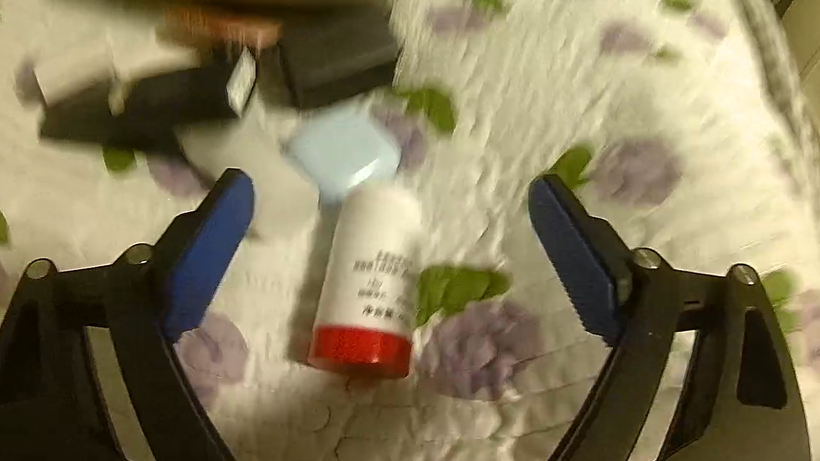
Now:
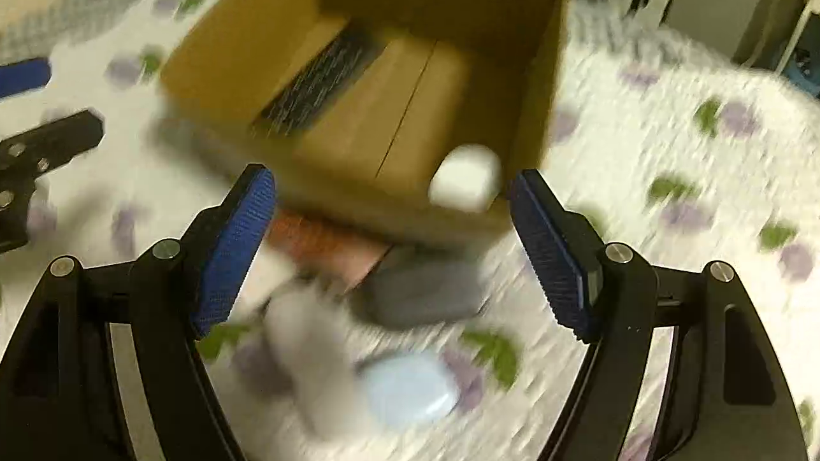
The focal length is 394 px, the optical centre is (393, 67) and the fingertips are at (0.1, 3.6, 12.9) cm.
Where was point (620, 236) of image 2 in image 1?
out of view
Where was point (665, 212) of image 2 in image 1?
out of view
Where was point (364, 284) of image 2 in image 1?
[274, 58]
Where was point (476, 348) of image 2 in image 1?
[404, 102]
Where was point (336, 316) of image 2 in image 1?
[250, 104]
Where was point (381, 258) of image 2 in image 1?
[288, 26]
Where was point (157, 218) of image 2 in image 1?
[63, 57]
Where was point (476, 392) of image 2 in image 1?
[418, 145]
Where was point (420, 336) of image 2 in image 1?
[344, 105]
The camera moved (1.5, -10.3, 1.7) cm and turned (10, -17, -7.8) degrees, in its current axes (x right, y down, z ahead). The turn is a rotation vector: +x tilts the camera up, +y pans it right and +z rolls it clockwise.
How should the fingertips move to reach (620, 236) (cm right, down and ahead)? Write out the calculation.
Match in image 1: out of view, so can't triangulate
Depth by eye: about 22.1 cm
Right of the camera: about 15.8 cm
Down from the camera: about 11.7 cm
From the fingertips = (right, down, depth) - fingertips = (15.8, 11.7, 22.1) - (0.1, 3.6, 12.9) = (15.7, 8.1, 9.2) cm
Is that point where the fingertips would close? no
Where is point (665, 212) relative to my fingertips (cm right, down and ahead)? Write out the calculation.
Match in image 1: out of view, so can't triangulate
Depth by eye: about 22.6 cm
Right of the camera: about 20.2 cm
Down from the camera: about 10.8 cm
From the fingertips = (right, down, depth) - fingertips = (20.2, 10.8, 22.6) - (0.1, 3.6, 12.9) = (20.1, 7.2, 9.7) cm
Is that point where the fingertips would close? no
